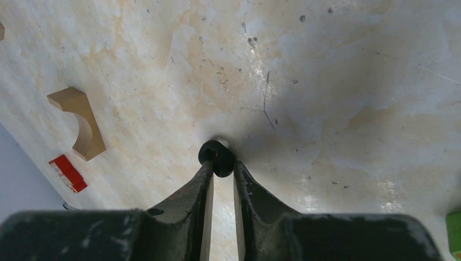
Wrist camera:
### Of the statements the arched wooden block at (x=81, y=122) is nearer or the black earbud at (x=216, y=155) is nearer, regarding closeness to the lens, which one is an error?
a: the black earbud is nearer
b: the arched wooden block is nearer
b: the arched wooden block is nearer

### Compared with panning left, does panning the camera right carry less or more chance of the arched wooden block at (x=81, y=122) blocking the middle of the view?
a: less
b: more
a: less

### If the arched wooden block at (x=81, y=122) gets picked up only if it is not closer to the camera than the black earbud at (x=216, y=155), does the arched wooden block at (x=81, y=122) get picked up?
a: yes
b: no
a: yes

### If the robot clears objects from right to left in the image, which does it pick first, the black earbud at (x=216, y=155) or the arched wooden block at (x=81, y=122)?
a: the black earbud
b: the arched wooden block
a: the black earbud

